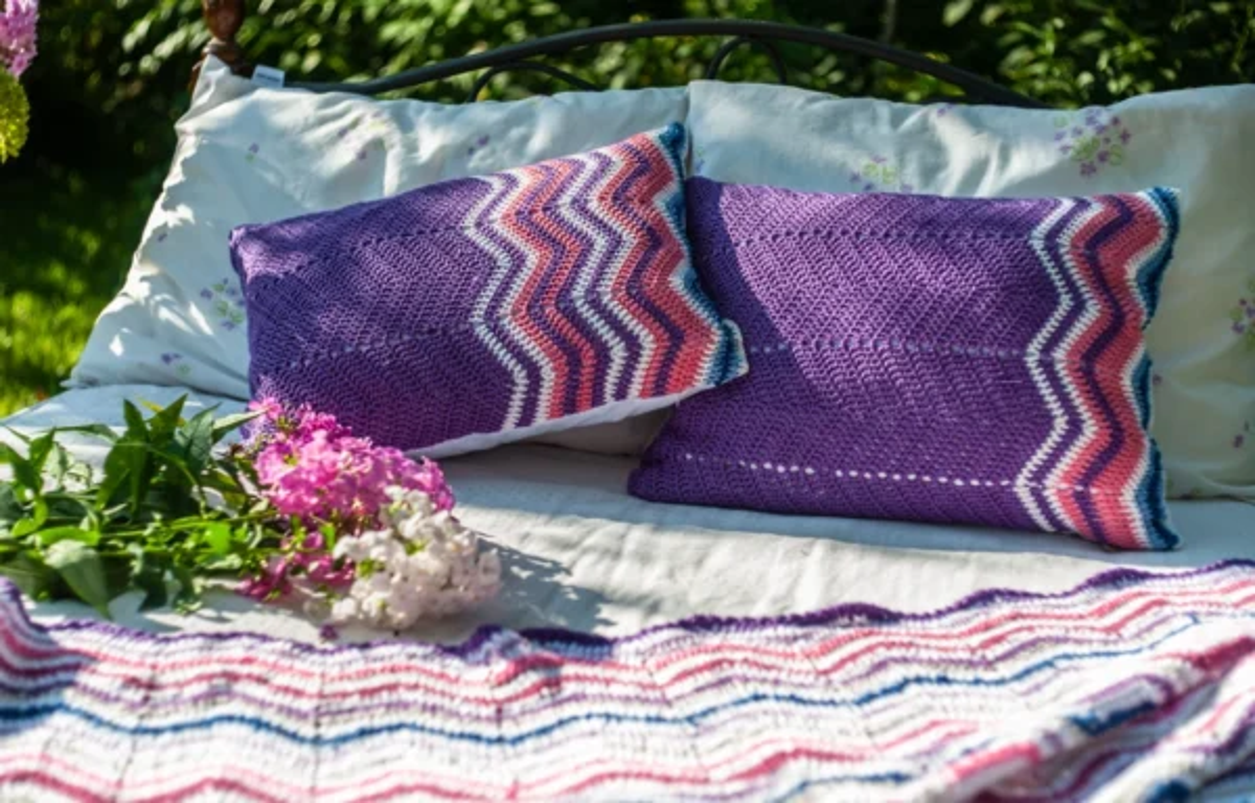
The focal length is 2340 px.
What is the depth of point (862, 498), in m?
2.117
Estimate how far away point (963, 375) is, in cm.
209.0
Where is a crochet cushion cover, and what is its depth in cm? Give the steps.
Pixel: (929, 362)
Edge pixels: (682, 404), (1147, 366)
Size in pixels = sqrt((1147 - 682)^2 + (404 - 366)^2) = 467 px
Actual size ≈ 42.1 cm
Depth = focal length * actual size / size in pixels = 2340 * 42.1 / 467 = 211.0 cm
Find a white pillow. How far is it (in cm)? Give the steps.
Pixel: (298, 180)
Edge pixels: (67, 385), (682, 88)
Size in pixels = sqrt((682 - 67)^2 + (385 - 88)^2) = 683 px
Actual size ≈ 71.5 cm
Depth = focal length * actual size / size in pixels = 2340 * 71.5 / 683 = 245.0 cm
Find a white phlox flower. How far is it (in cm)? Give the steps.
Pixel: (413, 567)
Edge pixels: (325, 607), (494, 553)
Size in pixels = sqrt((494 - 325)^2 + (607 - 553)^2) = 177 px
Actual size ≈ 13.9 cm
Depth = focal length * actual size / size in pixels = 2340 * 13.9 / 177 = 183.8 cm
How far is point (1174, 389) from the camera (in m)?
2.255
